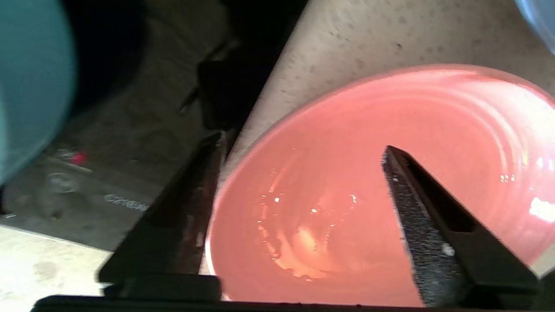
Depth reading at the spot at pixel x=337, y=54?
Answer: approx. 132 millimeters
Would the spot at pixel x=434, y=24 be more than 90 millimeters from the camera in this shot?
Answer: yes
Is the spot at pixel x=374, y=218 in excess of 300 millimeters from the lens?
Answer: no
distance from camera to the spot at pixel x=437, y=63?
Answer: approx. 138 millimeters
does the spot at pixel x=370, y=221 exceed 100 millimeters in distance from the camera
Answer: yes
